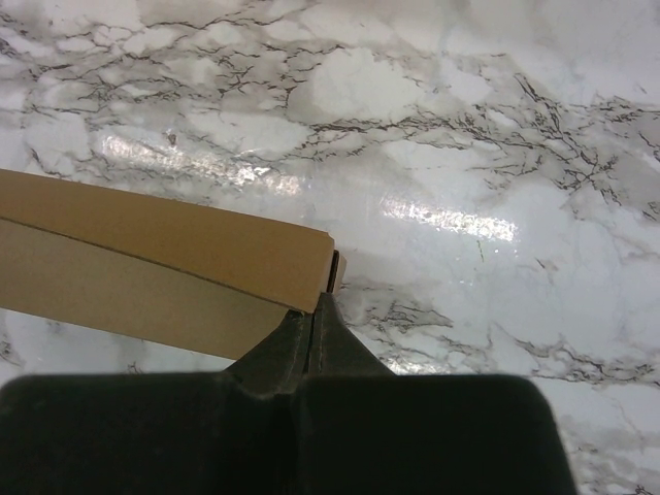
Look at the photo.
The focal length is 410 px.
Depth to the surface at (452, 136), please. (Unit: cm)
about 24.3 cm
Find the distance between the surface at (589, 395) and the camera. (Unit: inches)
about 9.6 in
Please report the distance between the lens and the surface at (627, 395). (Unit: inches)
about 9.6 in
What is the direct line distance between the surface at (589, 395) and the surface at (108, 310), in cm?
about 26.9 cm
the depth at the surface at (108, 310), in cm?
about 16.3 cm
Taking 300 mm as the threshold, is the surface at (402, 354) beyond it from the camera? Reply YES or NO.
NO
